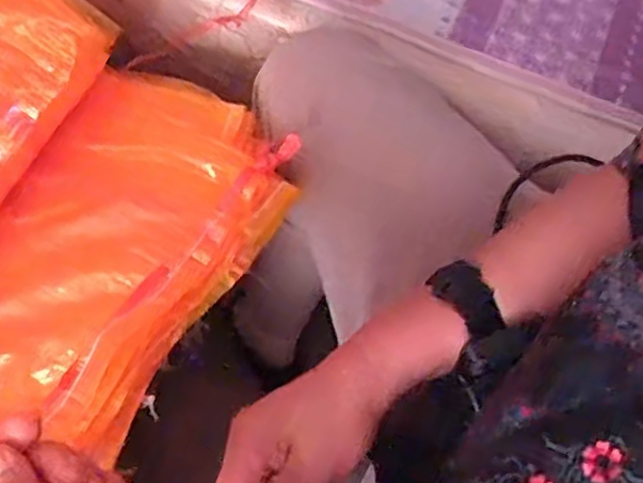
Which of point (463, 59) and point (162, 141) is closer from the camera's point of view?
point (162, 141)

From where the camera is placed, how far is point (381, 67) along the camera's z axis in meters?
0.544

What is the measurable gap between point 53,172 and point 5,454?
0.883 feet

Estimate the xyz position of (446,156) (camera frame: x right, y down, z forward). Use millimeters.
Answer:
(95, -66, 535)

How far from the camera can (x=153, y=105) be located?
56.9cm

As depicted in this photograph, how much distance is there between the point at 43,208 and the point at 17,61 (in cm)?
11.3

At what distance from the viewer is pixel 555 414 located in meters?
0.255

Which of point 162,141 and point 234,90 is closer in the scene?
point 162,141

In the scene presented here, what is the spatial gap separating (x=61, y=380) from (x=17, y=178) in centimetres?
17.1

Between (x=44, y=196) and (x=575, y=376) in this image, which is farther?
(x=44, y=196)

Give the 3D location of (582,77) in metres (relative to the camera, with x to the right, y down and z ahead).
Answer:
(0.217, -0.138, 0.591)

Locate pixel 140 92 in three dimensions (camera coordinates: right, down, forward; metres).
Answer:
(-0.157, -0.129, 0.583)

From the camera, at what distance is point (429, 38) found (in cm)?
59.7

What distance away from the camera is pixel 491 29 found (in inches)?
23.67

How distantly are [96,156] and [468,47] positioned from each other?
324mm

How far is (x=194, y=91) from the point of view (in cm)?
58.7

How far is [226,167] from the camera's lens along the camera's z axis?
1.683 ft

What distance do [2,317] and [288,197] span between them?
216mm

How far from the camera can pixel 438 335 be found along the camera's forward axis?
37.6 centimetres

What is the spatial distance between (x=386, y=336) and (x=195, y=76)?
1.391ft

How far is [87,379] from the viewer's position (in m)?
0.419

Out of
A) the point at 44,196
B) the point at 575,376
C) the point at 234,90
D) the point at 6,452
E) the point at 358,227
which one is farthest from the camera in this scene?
the point at 234,90

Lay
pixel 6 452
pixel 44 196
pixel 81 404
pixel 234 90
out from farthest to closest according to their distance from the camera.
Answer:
1. pixel 234 90
2. pixel 44 196
3. pixel 81 404
4. pixel 6 452
